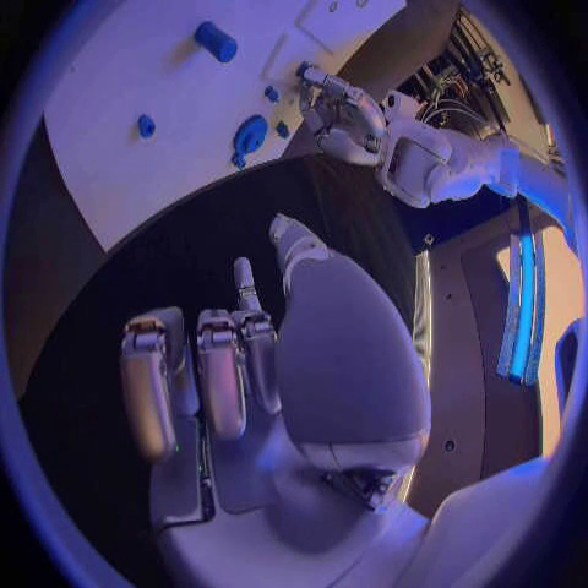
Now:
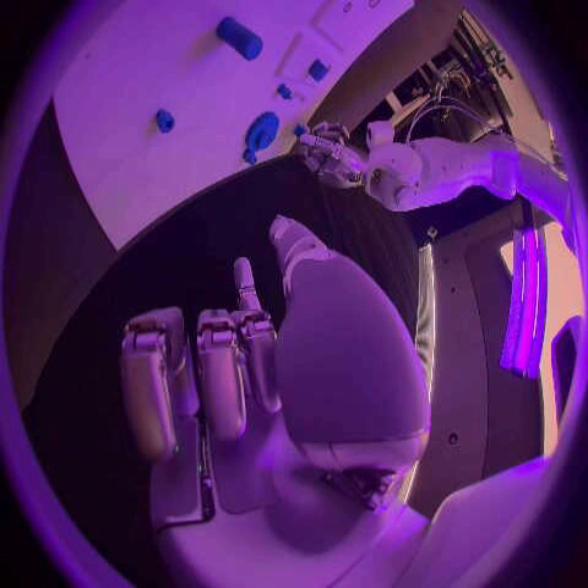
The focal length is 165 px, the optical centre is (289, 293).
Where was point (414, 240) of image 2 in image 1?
[411, 247]
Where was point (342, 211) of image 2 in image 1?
[338, 216]
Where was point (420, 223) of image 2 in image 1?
[417, 230]
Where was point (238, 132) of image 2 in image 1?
[226, 136]
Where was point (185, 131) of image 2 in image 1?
[168, 136]
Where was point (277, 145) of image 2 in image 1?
[267, 149]
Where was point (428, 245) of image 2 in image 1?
[424, 252]
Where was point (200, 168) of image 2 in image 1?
[188, 171]
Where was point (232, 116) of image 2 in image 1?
[218, 121]
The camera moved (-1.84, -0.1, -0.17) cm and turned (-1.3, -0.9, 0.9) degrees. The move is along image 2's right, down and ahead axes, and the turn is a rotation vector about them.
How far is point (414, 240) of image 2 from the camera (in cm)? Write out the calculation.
Match in image 1: (411, 247)
Lens distortion: too large to triangulate
Estimated depth ≈ 208.3 cm
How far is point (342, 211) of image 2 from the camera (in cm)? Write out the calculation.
Match in image 1: (338, 216)
Lens distortion: too large to triangulate
Estimated depth ≈ 107.8 cm
